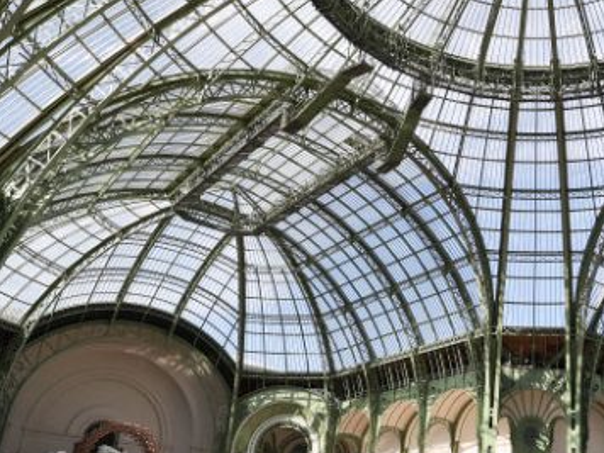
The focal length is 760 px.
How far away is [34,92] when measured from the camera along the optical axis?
36.6m

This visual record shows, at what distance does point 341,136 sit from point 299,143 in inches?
95.9

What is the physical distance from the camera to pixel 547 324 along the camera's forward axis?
1778 inches

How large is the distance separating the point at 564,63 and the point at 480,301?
16.2m

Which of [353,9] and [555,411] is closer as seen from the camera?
[353,9]

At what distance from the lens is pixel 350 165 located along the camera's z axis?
43200 millimetres

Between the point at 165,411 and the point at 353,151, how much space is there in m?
28.6

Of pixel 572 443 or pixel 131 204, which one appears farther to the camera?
pixel 131 204

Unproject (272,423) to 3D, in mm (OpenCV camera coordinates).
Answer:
(-1884, 15485, 61520)

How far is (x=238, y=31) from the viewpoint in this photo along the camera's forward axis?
35.6 metres

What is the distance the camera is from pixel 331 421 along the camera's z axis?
58.5m

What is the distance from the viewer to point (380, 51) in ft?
110

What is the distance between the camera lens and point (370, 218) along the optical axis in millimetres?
49318

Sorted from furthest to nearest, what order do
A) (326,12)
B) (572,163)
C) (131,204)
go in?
(131,204)
(572,163)
(326,12)

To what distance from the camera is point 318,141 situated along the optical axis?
43804mm

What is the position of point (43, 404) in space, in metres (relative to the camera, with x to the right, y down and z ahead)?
(-16.82, 12.40, 58.01)

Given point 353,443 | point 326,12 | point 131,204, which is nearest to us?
point 326,12

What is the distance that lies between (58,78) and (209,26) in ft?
21.2

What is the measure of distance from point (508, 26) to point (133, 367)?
1577 inches

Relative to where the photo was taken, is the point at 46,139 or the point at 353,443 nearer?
the point at 46,139

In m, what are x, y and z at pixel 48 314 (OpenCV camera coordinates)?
(-15.95, 6.05, 56.57)

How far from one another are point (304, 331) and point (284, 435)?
990cm

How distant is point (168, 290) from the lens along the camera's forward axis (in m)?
60.4
